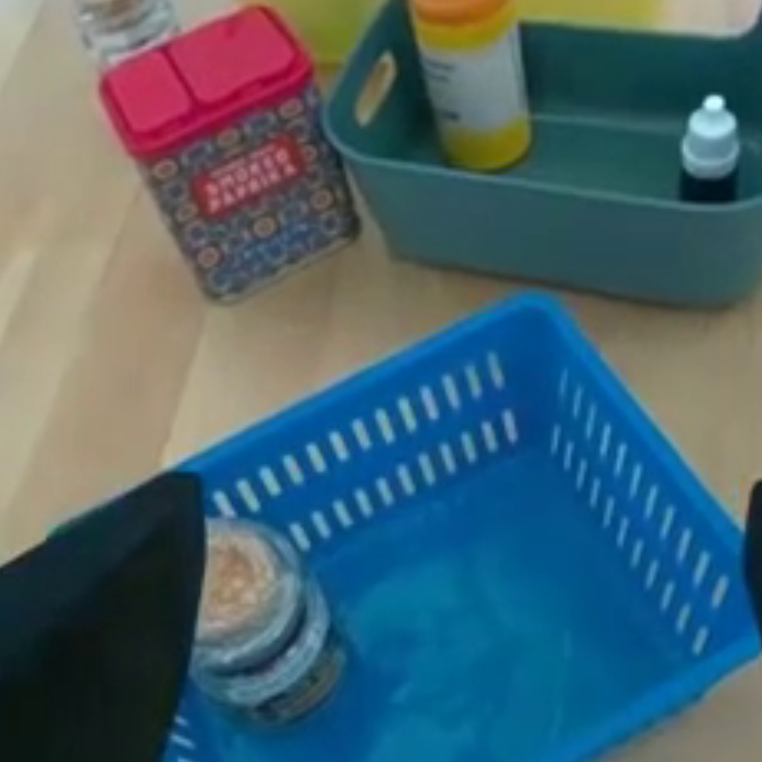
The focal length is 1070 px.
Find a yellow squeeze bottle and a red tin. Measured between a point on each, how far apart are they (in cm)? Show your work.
Yellow squeeze bottle: pixel (456, 14), depth ≈ 34.7 cm
Red tin: pixel (232, 150), depth ≈ 34.5 cm
Difference across the image ≈ 8.5 cm
Depth difference = 34.7 - 34.5 = 0.2 cm
Distance = √(difference across the image² + depth difference²) = √(8.5² + 0.2²) = 8.5 cm
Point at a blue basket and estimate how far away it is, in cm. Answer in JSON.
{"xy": [443, 555], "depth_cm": 31.0}
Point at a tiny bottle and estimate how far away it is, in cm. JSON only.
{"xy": [710, 150], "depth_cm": 33.9}
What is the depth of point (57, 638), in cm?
7.1
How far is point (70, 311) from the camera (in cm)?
40.5
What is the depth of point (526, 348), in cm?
29.6
